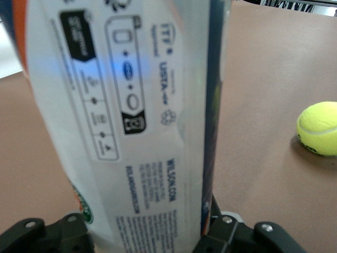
Prompt: Camera distance of the point at (222,234)? A rough figure will do.
Response: It's roughly 10 centimetres from the lens.

Prompt: Compared with the point at (81,227), is the point at (147,134) farther from the camera? True or false?
Response: False.

Prompt: Is the printed label @ (131,122) further away from the camera than the point at (207,179)? True or false?
Response: False.

Prompt: What's the camera's distance to the point at (191,155)? A rough figure will do.
Response: About 7 centimetres.

Prompt: For the log: distance between the point at (170,220) and the printed label @ (131,122)? A rough figure will do.
Response: I'd say 5 centimetres.

Prompt: the point at (65,245) further than 20 centimetres from cam
True or false?
Response: False.

